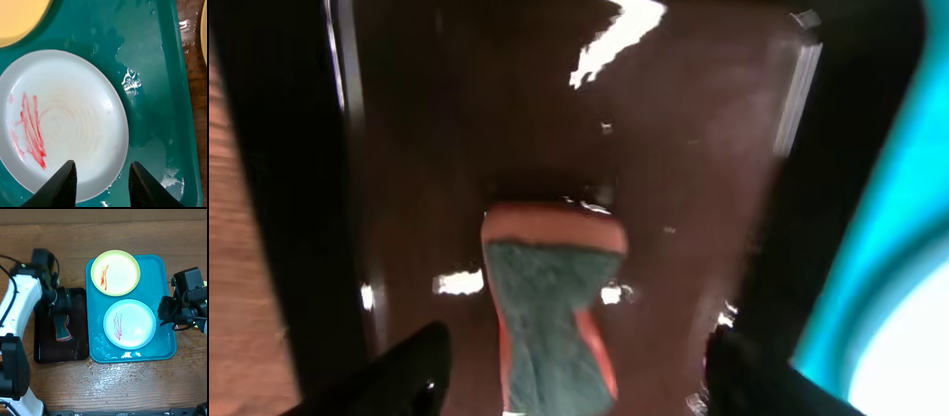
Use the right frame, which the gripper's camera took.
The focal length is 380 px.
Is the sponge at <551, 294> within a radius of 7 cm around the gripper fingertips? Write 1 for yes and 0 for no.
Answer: 1
